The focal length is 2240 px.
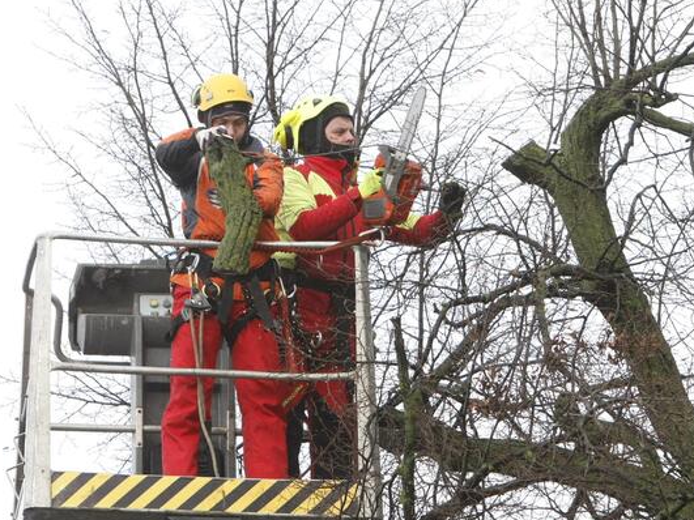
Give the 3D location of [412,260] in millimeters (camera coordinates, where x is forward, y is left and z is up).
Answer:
(10739, -314, -3)

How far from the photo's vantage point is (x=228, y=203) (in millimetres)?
10993

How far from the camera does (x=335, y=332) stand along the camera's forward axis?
11.2 m

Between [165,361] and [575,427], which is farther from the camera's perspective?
[165,361]

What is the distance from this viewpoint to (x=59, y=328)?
1117 centimetres

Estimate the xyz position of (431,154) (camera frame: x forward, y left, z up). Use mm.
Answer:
(11899, -452, 560)

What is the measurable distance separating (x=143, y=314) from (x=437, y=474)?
2.68m

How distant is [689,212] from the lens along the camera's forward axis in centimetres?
1141

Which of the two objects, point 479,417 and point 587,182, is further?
point 587,182

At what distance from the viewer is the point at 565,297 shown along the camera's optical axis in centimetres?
1060

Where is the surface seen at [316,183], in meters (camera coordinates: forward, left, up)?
(11.86, 0.16, 0.41)

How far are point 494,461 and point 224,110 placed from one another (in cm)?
292

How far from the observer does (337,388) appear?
11.0 meters

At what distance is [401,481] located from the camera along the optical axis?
31.7 ft

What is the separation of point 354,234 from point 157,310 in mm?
1140

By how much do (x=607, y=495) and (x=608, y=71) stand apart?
3.58 metres

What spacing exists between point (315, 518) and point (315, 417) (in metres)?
0.86

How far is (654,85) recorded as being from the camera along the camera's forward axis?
1236cm

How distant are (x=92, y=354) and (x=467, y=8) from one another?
467 centimetres

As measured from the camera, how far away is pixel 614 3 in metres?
12.7

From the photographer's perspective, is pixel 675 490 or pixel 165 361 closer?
pixel 675 490
